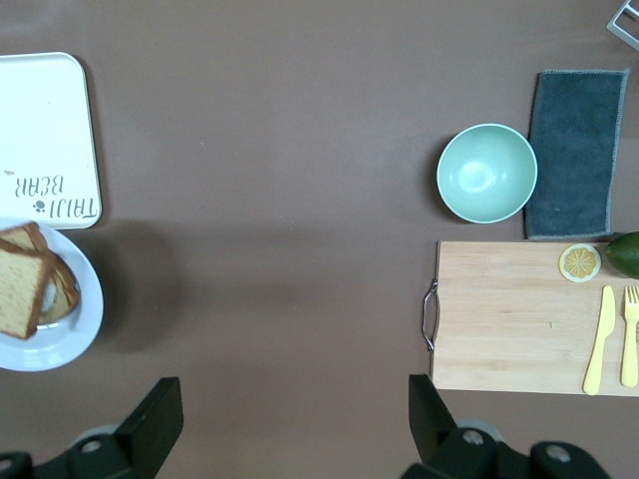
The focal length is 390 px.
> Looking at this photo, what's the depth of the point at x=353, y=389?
62.8 centimetres or so.
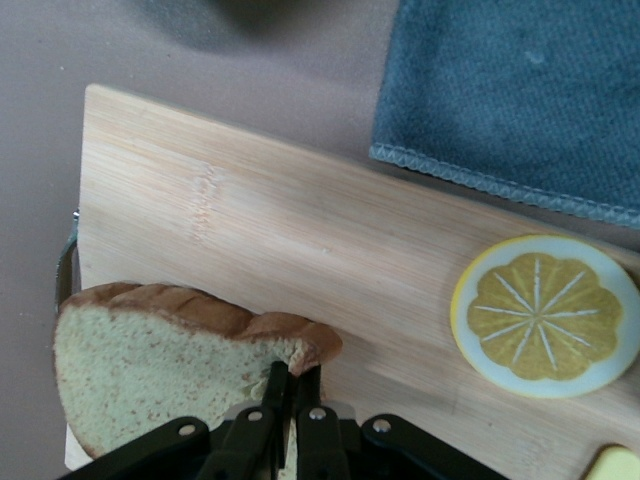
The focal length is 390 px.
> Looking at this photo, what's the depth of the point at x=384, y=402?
16.0 centimetres or so.
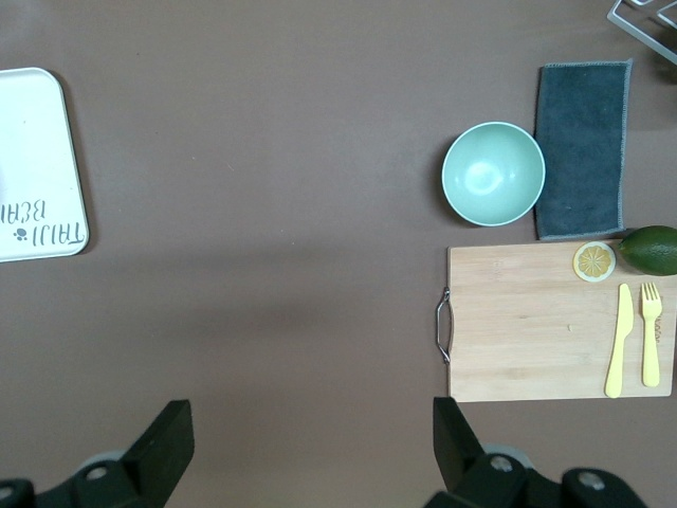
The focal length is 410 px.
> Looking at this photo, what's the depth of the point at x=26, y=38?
56.9 centimetres or so.
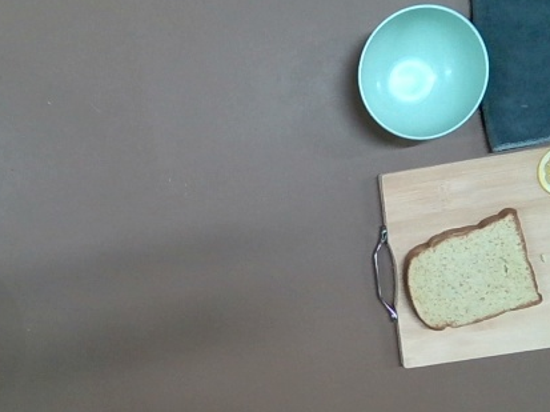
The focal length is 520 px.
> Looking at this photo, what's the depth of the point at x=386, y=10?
59.0 centimetres or so.
